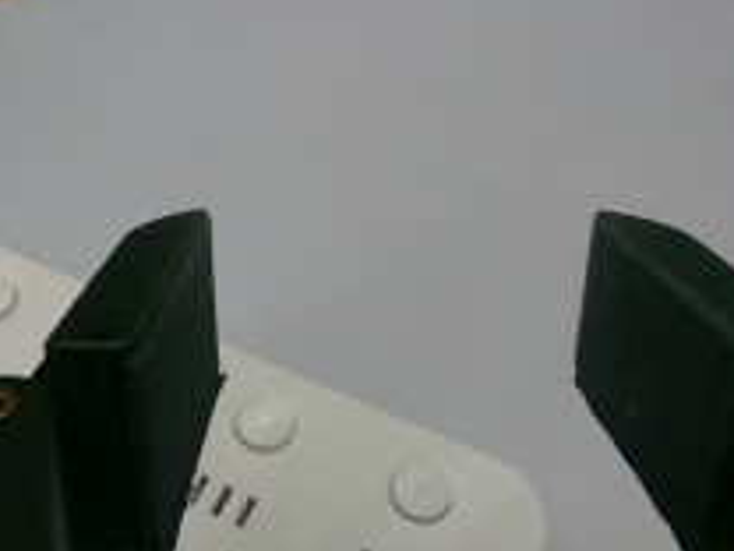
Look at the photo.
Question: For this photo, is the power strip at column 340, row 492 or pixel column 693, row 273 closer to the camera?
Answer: Pixel column 693, row 273

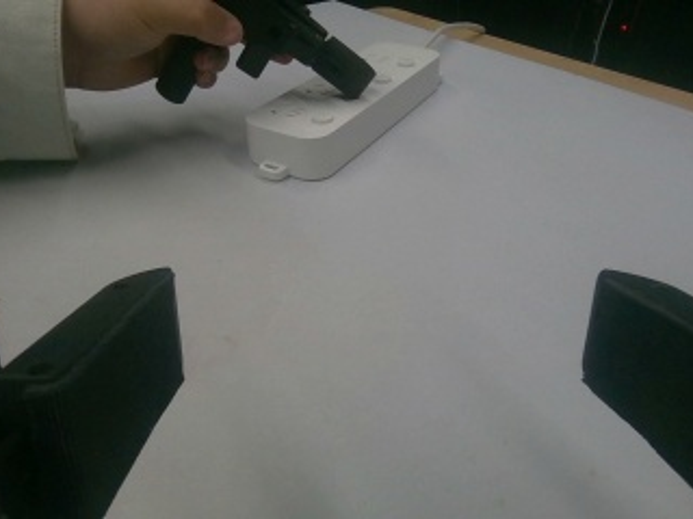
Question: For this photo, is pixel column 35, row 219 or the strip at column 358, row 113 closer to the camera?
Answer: Pixel column 35, row 219

